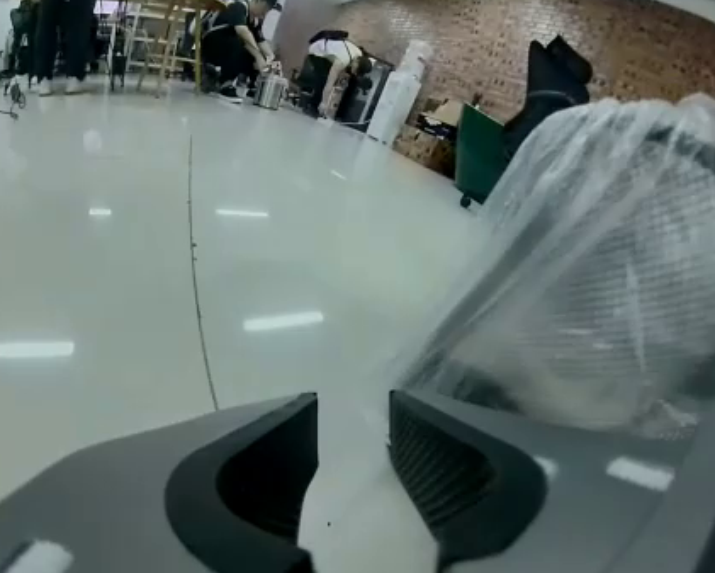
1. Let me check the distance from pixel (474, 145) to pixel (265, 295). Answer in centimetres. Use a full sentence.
The vector from pixel (474, 145) to pixel (265, 295) has a length of 199.4 cm.
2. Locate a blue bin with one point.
There isn't a blue bin in this view.
